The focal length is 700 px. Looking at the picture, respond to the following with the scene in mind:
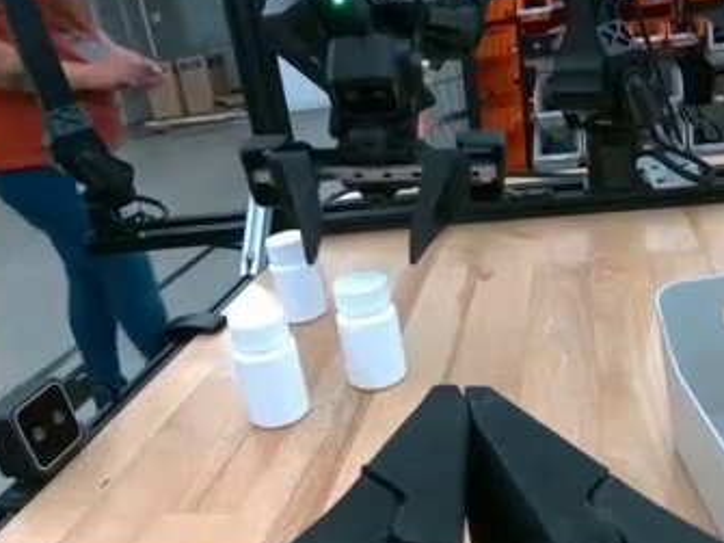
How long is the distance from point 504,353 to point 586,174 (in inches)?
12.85

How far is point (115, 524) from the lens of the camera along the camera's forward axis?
0.373m

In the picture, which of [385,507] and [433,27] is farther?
[433,27]

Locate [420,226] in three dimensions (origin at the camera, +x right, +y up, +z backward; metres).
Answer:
(0.038, 0.029, -0.452)

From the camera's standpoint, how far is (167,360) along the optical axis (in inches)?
21.96

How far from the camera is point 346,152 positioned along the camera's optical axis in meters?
0.488

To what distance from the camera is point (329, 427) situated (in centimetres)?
42.6

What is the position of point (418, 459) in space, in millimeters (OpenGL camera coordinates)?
(6, -21, -76)

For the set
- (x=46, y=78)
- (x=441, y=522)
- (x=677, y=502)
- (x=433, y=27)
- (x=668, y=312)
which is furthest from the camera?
(x=46, y=78)

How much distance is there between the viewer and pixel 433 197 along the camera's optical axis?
17.94 inches

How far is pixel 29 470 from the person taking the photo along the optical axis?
41.2cm

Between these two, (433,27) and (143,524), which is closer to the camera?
(143,524)

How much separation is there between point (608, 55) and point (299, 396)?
1.476 ft

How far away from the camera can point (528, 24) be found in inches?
94.79

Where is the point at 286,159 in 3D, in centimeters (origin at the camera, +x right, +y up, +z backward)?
(-5.0, 7.4, -47.0)

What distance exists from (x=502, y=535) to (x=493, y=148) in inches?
16.45

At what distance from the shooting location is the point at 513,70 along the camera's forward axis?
2532 millimetres

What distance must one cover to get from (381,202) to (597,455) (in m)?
0.492

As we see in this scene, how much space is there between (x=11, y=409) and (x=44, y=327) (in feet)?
9.250

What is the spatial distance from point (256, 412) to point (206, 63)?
15.669 feet

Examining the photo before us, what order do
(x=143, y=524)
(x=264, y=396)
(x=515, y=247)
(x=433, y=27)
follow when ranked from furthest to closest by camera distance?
(x=515, y=247), (x=433, y=27), (x=264, y=396), (x=143, y=524)

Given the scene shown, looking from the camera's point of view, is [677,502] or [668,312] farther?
[668,312]

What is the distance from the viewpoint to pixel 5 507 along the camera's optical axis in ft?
1.328
